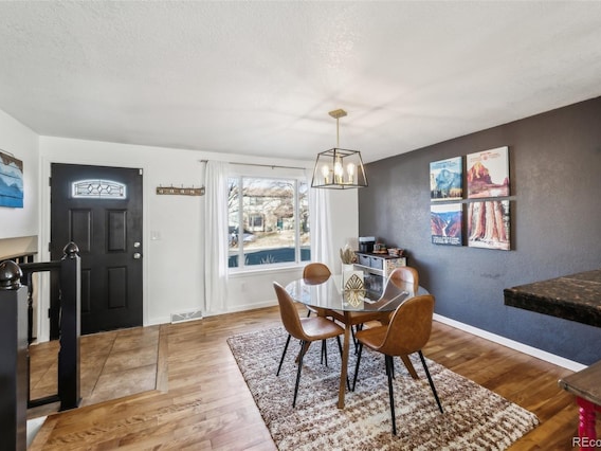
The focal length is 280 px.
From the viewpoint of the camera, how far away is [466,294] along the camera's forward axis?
3.48 meters

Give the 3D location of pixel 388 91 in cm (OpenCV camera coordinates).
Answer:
(71, -107, 226)

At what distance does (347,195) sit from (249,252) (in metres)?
2.09

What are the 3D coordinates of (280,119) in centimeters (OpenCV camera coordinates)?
(-20, -107, 285)

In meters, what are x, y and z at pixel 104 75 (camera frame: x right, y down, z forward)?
(-1.37, -1.05, 1.99)

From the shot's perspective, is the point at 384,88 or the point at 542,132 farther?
the point at 542,132

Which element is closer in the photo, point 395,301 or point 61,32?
point 61,32

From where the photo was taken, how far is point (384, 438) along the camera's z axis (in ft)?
5.88

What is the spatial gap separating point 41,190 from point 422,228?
4.80 m

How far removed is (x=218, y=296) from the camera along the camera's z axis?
4111mm

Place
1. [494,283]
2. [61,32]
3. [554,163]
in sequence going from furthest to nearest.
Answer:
[494,283]
[554,163]
[61,32]

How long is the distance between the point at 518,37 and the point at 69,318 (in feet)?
11.5

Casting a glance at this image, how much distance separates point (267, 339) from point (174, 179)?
8.14 feet

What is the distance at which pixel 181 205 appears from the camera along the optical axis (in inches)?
157

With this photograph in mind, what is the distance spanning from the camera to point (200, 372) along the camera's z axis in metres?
2.62

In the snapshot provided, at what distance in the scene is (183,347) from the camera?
3116mm

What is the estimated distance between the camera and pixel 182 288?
13.1ft

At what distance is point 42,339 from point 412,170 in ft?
16.9

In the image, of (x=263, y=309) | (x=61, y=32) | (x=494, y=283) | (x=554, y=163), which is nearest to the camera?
(x=61, y=32)

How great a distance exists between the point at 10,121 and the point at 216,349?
9.78 ft

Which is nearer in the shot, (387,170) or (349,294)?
(349,294)

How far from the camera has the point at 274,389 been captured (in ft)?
7.61

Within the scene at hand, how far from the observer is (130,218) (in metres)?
3.69
